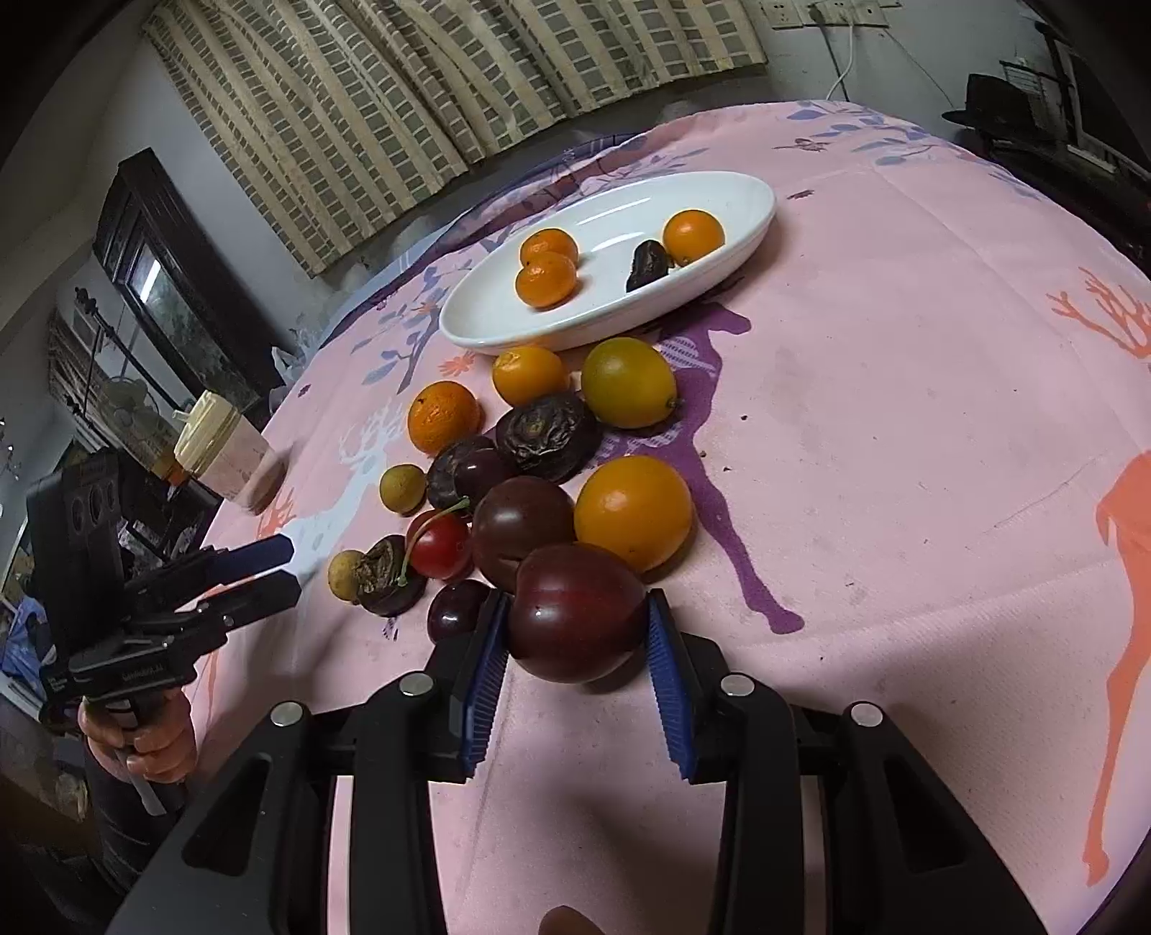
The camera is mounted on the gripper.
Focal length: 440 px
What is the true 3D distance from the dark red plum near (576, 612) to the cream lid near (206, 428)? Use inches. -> 16.0 inches
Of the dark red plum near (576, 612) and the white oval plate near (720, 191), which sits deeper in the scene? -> the white oval plate
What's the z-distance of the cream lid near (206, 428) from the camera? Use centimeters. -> 30.1 centimeters
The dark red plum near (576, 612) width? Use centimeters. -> 3.5 centimeters
